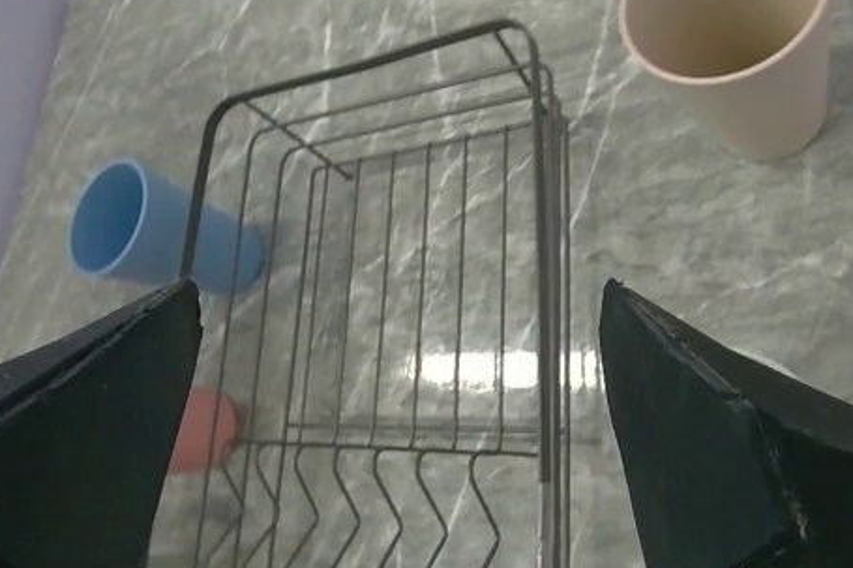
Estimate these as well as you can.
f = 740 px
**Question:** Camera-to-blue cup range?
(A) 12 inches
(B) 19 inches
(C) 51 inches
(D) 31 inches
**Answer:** B

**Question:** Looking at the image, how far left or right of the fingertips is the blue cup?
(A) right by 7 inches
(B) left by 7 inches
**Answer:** B

